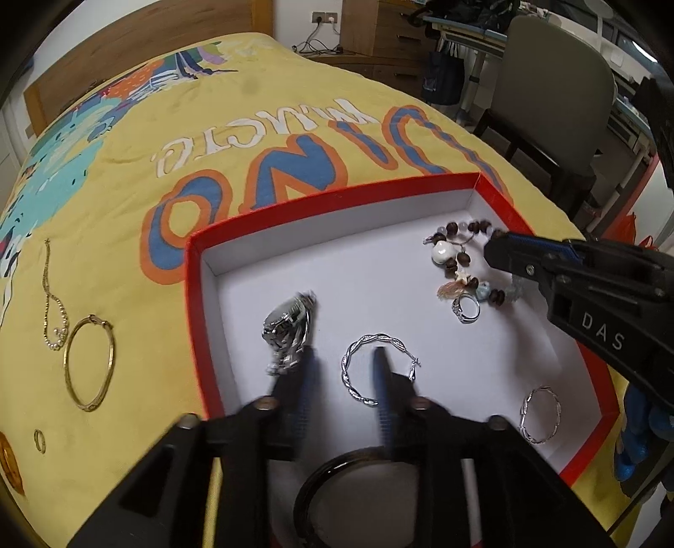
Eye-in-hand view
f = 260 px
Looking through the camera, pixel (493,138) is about 125.1 cm away.
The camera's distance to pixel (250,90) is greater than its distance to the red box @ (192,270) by 24.9 cm.
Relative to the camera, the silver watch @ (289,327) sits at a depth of 12.9 cm.
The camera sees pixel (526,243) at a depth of 11.1 cm.
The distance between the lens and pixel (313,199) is 14.0 cm.
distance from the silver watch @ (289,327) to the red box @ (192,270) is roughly 5.8 cm
